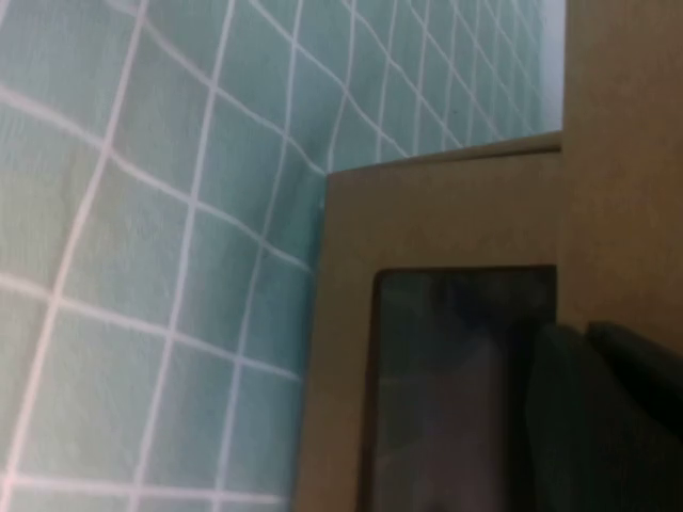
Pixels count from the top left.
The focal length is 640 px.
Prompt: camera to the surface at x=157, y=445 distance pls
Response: Approx. 8.8 in

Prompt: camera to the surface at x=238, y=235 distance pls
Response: Approx. 10.6 in

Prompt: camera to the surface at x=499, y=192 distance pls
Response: Approx. 9.6 in

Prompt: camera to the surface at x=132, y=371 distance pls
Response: Approx. 8.6 in

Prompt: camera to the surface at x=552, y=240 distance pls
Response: Approx. 9.0 in

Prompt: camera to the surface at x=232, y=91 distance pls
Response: Approx. 10.8 in

